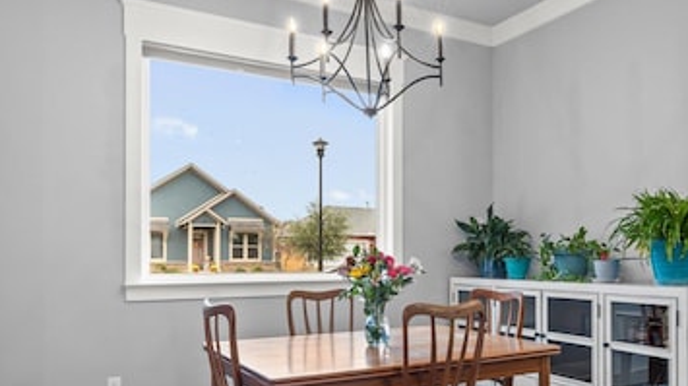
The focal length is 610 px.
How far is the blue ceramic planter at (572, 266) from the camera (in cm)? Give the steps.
Endpoints: (552, 266), (589, 266)
Real span: about 24.0 cm
Span in pixels = 589 - 552 = 37 px
Distance from the camera = focal length * real span / span in pixels = 610 * 24.0 / 37 = 395.7 cm
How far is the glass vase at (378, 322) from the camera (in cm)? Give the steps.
Endpoints: (377, 302), (377, 348)
Real span: about 20.9 cm
Span in pixels = 348 - 302 = 46 px
Distance from the camera = focal length * real span / span in pixels = 610 * 20.9 / 46 = 277.2 cm
